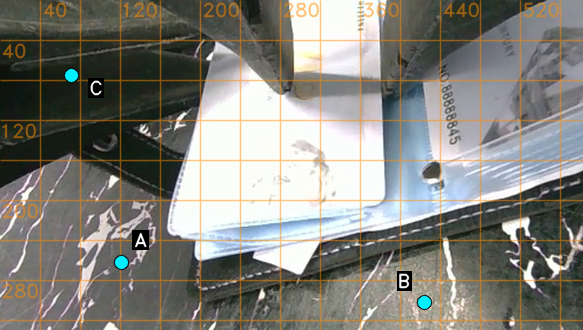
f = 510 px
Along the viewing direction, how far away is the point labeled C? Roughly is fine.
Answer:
The depth is 163 millimeters.
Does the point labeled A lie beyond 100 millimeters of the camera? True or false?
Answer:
True
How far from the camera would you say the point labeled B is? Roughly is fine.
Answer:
Roughly 108 millimeters.
